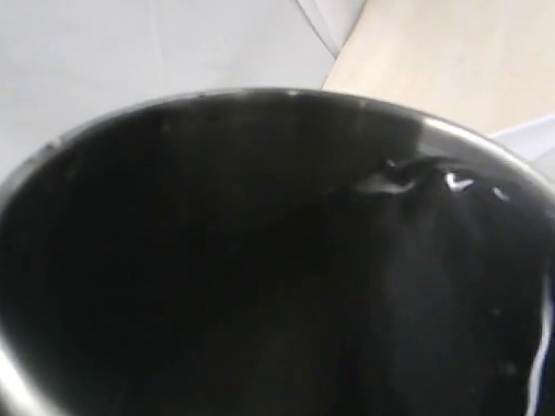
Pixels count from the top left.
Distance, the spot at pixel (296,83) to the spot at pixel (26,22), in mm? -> 366
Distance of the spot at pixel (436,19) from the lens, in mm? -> 687
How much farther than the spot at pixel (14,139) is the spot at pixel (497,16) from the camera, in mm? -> 105
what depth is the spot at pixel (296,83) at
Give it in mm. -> 763
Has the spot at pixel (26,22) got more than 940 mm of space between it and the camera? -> Nope
